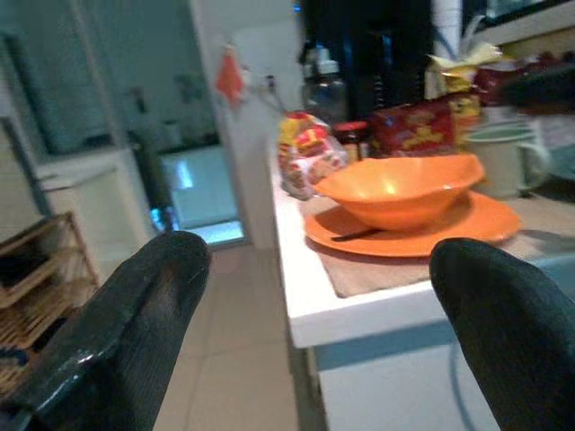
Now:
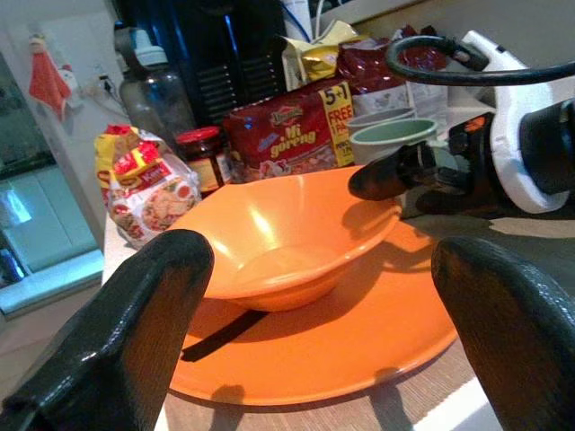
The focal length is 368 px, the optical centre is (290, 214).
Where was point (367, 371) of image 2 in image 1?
hidden
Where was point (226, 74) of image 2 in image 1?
[379, 82]
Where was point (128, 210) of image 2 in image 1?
[299, 168]
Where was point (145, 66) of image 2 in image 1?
[322, 74]
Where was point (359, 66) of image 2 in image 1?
[492, 84]
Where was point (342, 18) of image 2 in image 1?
[490, 39]
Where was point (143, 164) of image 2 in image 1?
[314, 140]
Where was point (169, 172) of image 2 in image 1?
[328, 148]
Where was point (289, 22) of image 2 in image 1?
[439, 43]
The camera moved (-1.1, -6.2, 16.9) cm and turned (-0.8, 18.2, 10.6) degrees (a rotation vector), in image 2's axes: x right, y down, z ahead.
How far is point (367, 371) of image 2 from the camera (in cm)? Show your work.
Match in image 1: hidden, so can't triangulate
Depth by eye ≈ 17.9 cm
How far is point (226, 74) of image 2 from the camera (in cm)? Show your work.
Match in image 1: (379, 82)
Lens distortion: small
Without the rotation = (379, 82) rotated by (0.8, -18.2, -10.6) degrees = (235, 75)
Shift in x = 235 − 226 = 9 px, too small to triangulate
Depth by eye ≈ 63.0 cm
